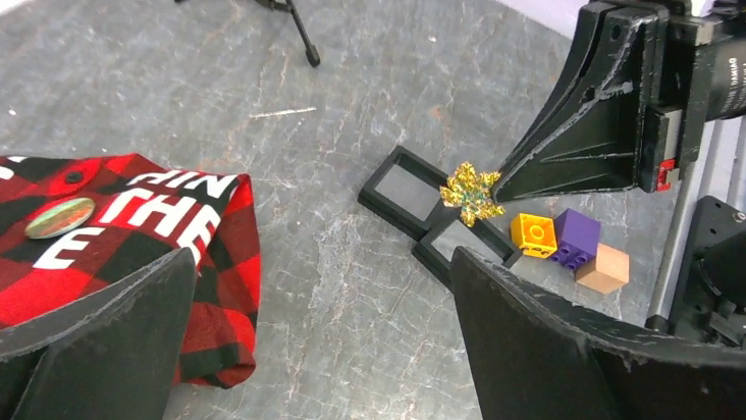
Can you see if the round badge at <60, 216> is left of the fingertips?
Yes.

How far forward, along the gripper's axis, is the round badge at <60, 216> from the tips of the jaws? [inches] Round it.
4 in.

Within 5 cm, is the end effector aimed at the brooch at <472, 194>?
No.

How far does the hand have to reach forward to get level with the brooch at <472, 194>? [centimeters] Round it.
10 cm.

